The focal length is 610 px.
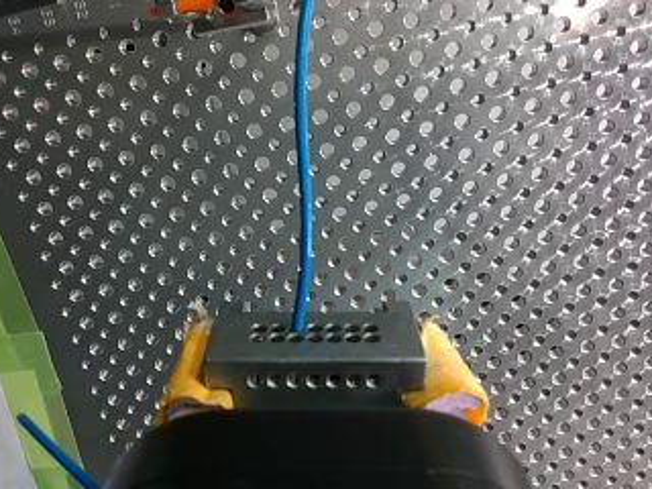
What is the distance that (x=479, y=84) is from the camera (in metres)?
0.356

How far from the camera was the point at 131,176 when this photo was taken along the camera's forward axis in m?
0.372

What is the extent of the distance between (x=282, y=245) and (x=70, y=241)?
0.443 ft

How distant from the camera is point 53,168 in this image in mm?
371

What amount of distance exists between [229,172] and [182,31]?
8.3 cm

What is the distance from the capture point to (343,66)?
1.158 ft

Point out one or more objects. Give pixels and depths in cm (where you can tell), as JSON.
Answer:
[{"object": "perforated table", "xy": [532, 204], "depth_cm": 37.7}, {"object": "bracket", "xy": [216, 11]}, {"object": "blue cable", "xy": [306, 174]}, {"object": "grey connector", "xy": [314, 351]}]

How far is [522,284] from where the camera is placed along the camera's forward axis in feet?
1.289

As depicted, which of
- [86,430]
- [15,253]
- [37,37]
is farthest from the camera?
[86,430]

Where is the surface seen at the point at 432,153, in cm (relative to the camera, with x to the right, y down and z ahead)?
(6.3, -5.4, 36.8)

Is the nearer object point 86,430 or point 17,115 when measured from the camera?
point 17,115

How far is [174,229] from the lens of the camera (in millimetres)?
383

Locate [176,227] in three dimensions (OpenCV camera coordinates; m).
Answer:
(-0.094, -0.011, 0.382)

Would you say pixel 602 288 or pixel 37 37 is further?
pixel 602 288

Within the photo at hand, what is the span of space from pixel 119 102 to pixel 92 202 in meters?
0.065

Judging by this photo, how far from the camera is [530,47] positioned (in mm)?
350

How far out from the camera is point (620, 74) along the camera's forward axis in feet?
1.163

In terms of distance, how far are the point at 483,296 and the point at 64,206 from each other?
0.271 metres
